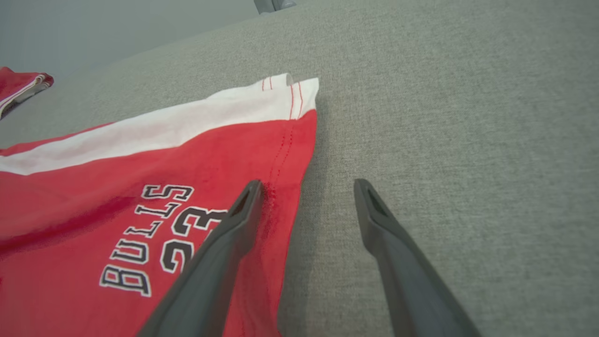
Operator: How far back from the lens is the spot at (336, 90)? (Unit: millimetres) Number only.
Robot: 151
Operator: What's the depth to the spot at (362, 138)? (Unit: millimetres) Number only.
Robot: 127
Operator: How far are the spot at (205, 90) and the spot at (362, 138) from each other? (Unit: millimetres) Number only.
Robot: 140
